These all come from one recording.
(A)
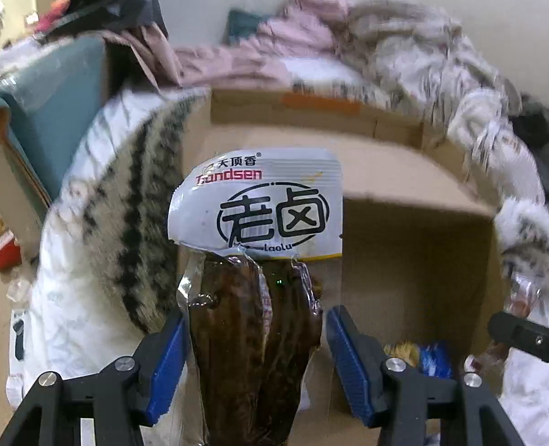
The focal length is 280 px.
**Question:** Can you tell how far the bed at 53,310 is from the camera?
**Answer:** 23.9cm.

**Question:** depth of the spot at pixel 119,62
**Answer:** 59.7cm.

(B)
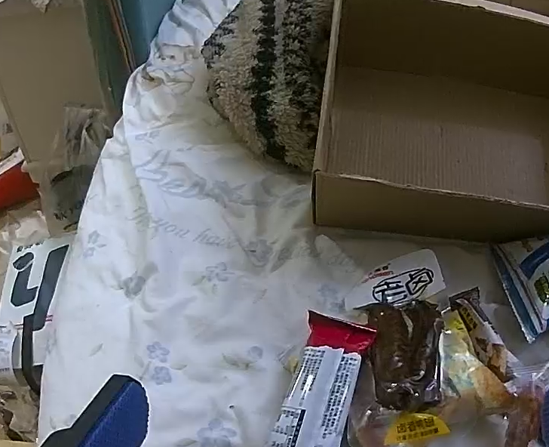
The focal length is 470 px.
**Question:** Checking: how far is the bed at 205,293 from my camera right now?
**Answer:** 33.1cm.

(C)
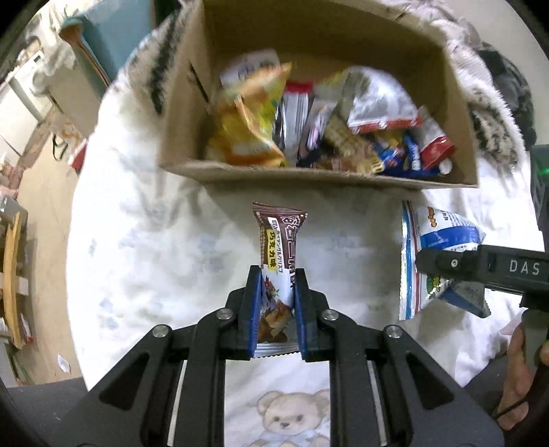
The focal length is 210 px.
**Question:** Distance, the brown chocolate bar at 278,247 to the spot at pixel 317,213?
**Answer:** 10.5cm.

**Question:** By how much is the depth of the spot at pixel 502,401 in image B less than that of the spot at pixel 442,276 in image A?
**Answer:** 5.6cm.

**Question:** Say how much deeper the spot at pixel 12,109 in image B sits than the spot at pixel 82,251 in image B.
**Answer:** 51.7cm.

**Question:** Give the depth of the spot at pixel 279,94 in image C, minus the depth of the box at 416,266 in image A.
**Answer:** -14.8cm.

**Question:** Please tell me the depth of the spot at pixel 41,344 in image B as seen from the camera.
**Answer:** 65.6cm.

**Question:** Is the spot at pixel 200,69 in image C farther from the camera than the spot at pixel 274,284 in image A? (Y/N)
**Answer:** Y.

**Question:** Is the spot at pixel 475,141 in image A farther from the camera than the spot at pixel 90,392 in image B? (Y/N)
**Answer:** Y.

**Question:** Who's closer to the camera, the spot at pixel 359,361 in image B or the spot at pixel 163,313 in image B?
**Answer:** The spot at pixel 359,361 in image B.

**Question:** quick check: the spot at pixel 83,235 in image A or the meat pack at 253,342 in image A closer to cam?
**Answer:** The meat pack at 253,342 in image A.

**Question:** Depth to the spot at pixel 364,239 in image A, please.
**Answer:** 28.2cm.

